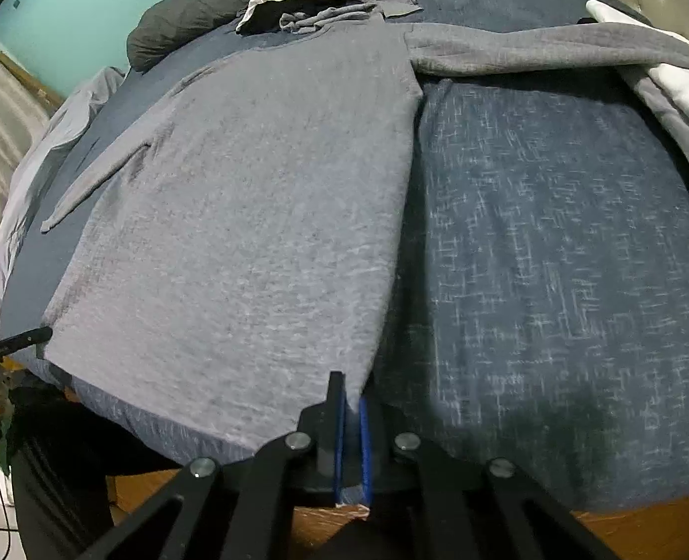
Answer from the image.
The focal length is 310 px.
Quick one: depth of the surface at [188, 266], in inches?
approximately 9.6 in
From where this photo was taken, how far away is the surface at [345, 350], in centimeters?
approximately 15.7 cm
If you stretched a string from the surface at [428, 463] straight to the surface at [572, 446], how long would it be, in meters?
approximately 0.125 m
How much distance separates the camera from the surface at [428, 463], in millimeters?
approximately 62 mm
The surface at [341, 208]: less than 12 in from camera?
yes
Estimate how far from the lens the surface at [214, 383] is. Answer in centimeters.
approximately 17.6 cm
